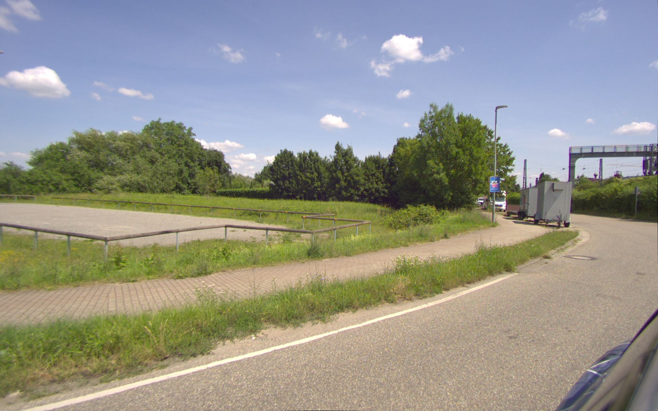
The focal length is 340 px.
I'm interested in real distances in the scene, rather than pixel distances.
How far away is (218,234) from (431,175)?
18.9 metres

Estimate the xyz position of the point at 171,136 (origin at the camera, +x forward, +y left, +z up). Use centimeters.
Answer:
(7951, 3567, 1457)

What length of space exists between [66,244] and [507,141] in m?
42.1

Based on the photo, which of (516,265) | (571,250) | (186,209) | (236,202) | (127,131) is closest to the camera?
(516,265)

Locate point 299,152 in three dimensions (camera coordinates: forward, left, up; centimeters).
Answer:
(6128, 461, 855)

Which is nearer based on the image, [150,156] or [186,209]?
[186,209]

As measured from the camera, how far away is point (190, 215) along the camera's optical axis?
3307 centimetres

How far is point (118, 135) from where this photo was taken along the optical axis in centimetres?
7213

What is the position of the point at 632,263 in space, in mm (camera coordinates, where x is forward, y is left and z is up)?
(8489, -7673, -1485)

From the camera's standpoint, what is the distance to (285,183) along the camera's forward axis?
68.6 m

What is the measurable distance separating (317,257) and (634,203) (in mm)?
35940

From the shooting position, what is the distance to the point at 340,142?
2229 inches

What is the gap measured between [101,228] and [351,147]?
41.1m

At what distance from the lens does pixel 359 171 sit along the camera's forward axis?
55168 millimetres

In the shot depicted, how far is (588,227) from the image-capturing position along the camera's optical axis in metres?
19.4

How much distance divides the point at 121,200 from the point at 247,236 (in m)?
34.0

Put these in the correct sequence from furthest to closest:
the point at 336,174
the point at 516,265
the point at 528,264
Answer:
the point at 336,174 → the point at 528,264 → the point at 516,265

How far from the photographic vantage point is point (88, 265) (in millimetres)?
6757

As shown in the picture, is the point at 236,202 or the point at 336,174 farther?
the point at 336,174

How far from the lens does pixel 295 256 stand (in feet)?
30.1

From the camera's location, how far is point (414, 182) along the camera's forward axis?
118ft

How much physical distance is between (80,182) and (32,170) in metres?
6.77

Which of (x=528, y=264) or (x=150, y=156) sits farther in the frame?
(x=150, y=156)
